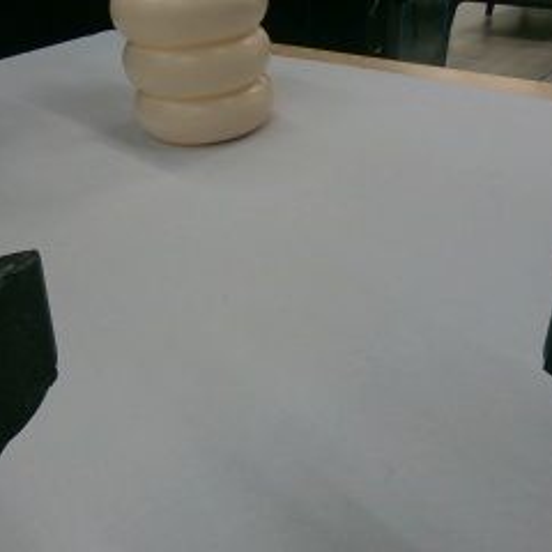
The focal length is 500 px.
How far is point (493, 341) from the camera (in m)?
0.185
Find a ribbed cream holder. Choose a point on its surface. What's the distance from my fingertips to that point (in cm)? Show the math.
Where the fingertips would meet: at (303, 304), depth ≈ 11.2 cm
Ribbed cream holder: at (198, 47), depth ≈ 31.0 cm
Ahead = object depth - fingertip depth = 31.0 - 11.2 = 19.8 cm
Right of the fingertips ≈ -4.9 cm
Down from the fingertips ≈ -14.9 cm
Distance = sqrt(ahead^2 + right^2 + down^2) = sqrt(19.8^2 + (-4.9)^2 + (-14.9)^2) = 25.3 cm
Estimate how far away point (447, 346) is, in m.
0.185
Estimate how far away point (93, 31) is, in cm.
77.2
